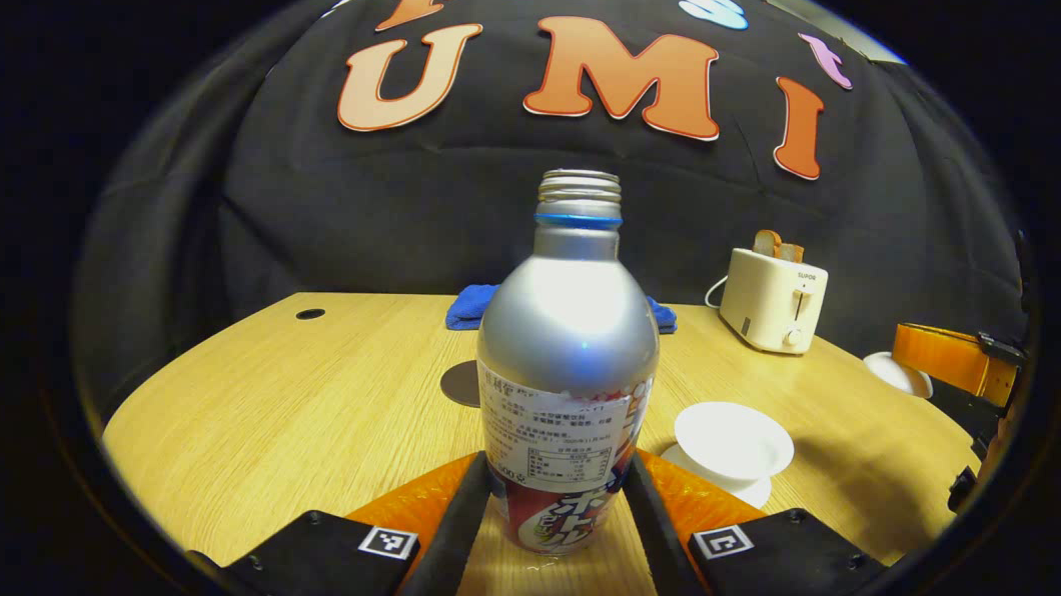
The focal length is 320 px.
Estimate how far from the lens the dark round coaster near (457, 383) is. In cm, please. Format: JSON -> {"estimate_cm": 27.8}
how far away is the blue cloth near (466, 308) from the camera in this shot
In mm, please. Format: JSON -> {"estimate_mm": 412}
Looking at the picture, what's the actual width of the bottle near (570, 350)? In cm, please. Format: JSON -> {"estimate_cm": 5.4}
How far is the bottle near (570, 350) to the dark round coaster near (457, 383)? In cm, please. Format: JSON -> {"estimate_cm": 22.3}
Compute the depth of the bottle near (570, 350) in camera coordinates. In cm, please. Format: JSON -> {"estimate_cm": 8.1}
